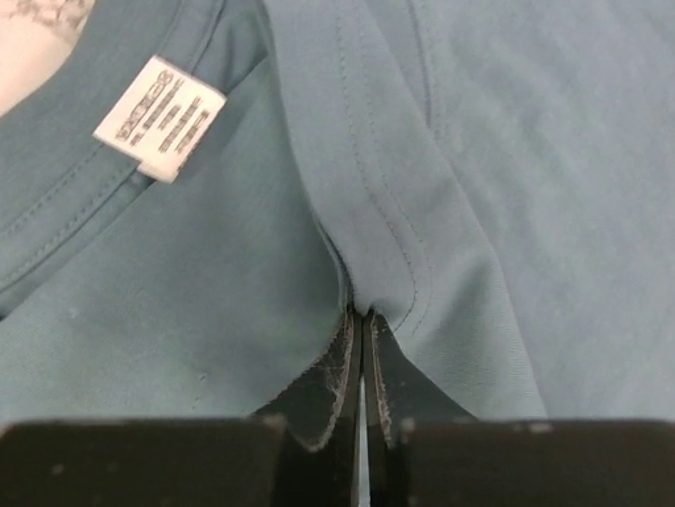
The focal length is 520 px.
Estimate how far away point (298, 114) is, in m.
0.145
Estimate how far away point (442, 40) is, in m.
0.165
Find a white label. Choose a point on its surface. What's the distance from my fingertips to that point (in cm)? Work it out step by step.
Where the fingertips would meet: at (362, 327), depth ≈ 14.9 cm
White label: at (162, 115), depth ≈ 12.5 cm
Ahead = object depth − fingertip depth = 12.5 − 14.9 = -2.4 cm
Right of the fingertips ≈ -4.8 cm
Down from the fingertips ≈ -5.5 cm
Distance = √(ahead² + right² + down²) = √((-2.4)² + (-4.8)² + (-5.5)²) = 7.7 cm
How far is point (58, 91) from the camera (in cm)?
13.2
